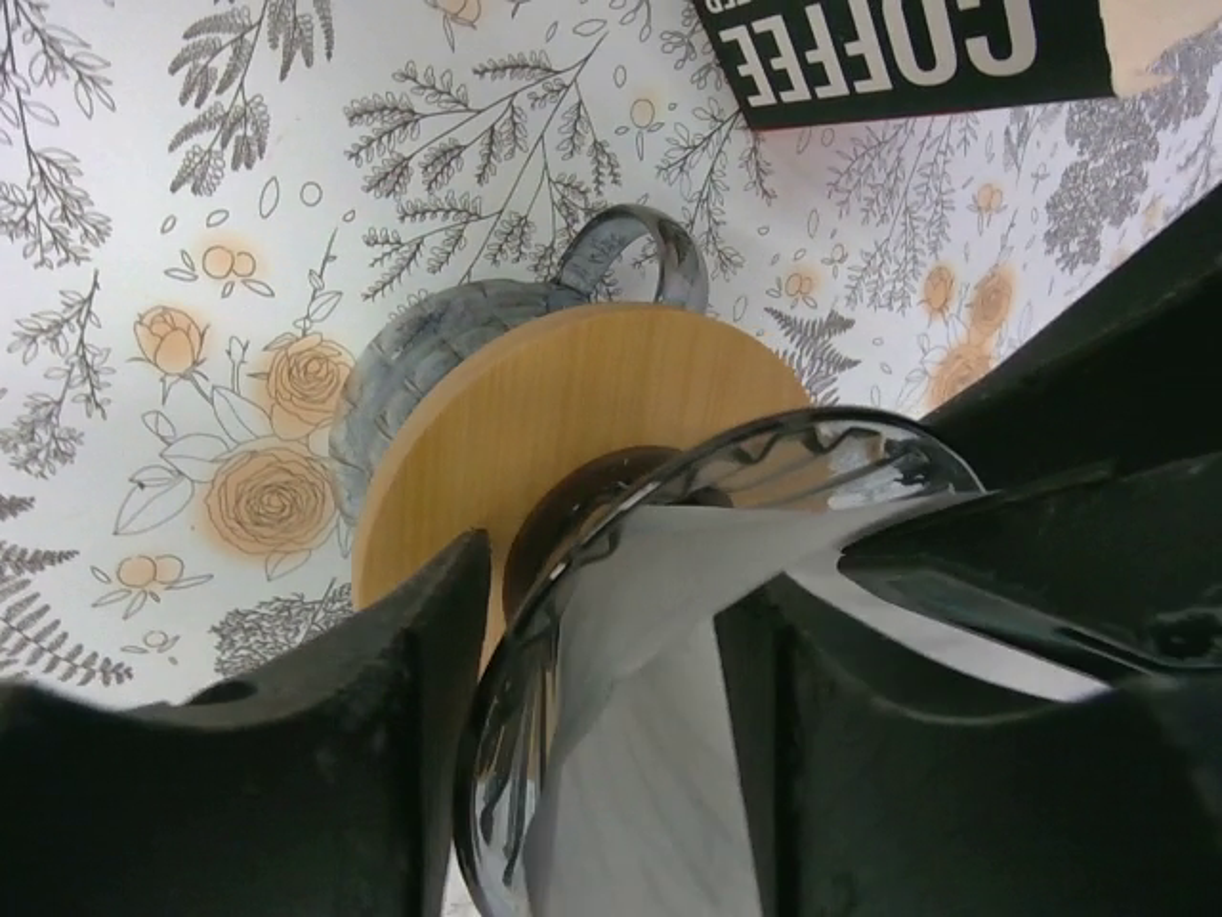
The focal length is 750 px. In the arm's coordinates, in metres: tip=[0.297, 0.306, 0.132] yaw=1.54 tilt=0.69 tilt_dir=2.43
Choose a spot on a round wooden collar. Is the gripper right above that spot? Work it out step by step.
Round wooden collar: pixel (583, 383)
Where the gripper would land: (597, 549)
Error right in the image ~ 0.007 m
Error up in the image ~ 0.027 m
Image right, in the arm's axes = (cos(yaw), sin(yaw)) = (cos(1.54), sin(1.54)) = (0.031, 1.000)
Image up, in the arm's axes = (-sin(yaw), cos(yaw)) = (-1.000, 0.031)
Move = error right * image right + error up * image up = 0.007 * (0.031, 1.000) + 0.027 * (-1.000, 0.031) = (-0.027, 0.008) m
Target = tip + move = (0.297, 0.306) + (-0.027, 0.008) = (0.270, 0.314) m
Length of the move = sqrt((-0.027)**2 + 0.008**2) = 0.028 m
Lined up (within 0.02 m)? 0.028 >= 0.02, so no
